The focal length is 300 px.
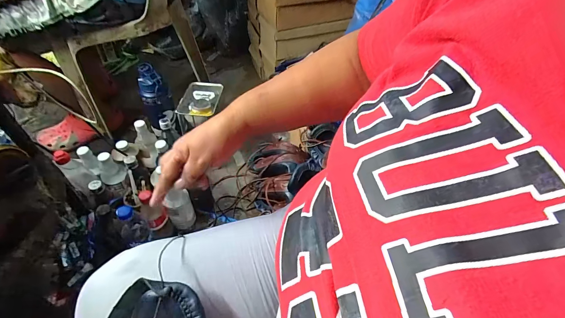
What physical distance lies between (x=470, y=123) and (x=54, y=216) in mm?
654

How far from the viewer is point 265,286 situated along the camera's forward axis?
32.5 cm

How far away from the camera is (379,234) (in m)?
0.157

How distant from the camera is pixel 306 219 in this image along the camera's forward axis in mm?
248

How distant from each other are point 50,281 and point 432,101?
0.838 metres

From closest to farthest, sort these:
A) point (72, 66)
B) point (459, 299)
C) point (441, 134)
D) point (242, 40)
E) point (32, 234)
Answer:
1. point (459, 299)
2. point (441, 134)
3. point (32, 234)
4. point (72, 66)
5. point (242, 40)

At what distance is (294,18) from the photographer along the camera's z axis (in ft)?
3.282

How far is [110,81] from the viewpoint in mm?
1210

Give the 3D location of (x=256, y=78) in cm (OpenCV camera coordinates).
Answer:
(-12.6, -38.9, 144.2)

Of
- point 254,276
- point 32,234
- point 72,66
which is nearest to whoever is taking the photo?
point 254,276

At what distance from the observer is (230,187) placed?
940 millimetres

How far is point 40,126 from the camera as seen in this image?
3.568 ft

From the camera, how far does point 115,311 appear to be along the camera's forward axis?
30.5cm

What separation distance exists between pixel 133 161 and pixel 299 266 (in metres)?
0.675

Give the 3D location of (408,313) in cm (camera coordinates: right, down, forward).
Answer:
(5.6, 7.0, 13.6)

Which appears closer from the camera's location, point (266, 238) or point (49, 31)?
point (266, 238)

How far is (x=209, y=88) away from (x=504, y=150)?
0.868m

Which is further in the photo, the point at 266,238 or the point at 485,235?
the point at 266,238

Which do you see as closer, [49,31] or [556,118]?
[556,118]

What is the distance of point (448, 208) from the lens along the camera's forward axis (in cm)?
14.4

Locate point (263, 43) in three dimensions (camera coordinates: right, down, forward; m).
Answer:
(-0.077, -0.453, 1.165)

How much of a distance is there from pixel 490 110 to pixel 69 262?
0.853 m

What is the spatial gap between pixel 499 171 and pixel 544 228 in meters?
0.028
